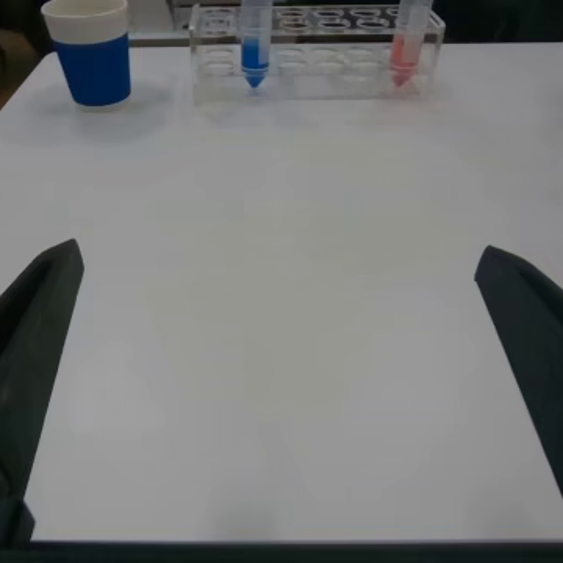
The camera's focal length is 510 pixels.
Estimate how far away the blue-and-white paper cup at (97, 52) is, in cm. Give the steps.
Real span ≈ 6.4 cm
Endpoints: (58, 55), (128, 51)
Span in the image = √((128 - 58)² + (55 - 51)²) = 70 px
Depth = focal length × real span / span in the image = 510 × 6.4 / 70 = 46.6 cm
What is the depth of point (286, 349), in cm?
28.0
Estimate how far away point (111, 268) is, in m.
0.332
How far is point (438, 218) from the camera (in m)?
0.365
